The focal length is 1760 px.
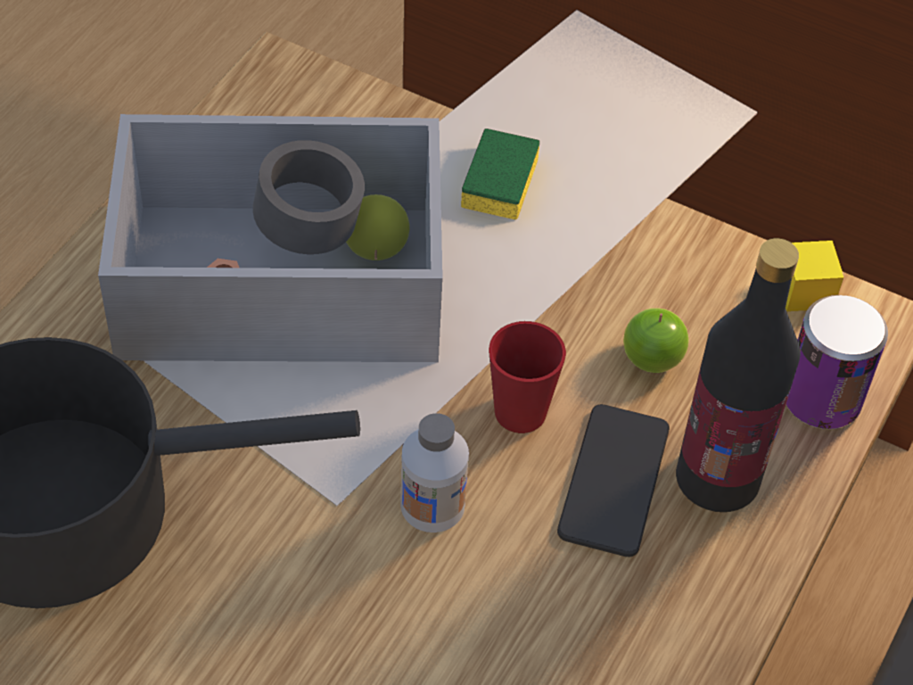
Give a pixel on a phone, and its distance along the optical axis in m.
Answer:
(613, 481), 1.553 m

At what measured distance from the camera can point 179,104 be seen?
8.960ft

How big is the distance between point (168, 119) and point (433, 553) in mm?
486

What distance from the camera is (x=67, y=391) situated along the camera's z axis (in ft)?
5.068

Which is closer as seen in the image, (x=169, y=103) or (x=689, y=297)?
(x=689, y=297)

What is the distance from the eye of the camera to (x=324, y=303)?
1.567m

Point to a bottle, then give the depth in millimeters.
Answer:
(434, 474), 1458 millimeters

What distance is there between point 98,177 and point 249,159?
998 mm

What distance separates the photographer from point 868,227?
212.4cm

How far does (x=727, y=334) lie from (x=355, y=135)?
45.4cm

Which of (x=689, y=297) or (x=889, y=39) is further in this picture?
(x=889, y=39)

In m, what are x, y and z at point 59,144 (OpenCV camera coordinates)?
(-0.603, -0.301, 2.668)

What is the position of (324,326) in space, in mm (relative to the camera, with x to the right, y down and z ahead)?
(-119, -14, 1592)

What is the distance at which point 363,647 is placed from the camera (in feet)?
4.757

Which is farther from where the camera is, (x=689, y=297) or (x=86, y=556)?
(x=689, y=297)

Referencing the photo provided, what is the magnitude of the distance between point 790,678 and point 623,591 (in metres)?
0.737

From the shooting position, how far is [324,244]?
1.622 metres

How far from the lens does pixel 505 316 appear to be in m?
1.675

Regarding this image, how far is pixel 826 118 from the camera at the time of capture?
6.686 ft
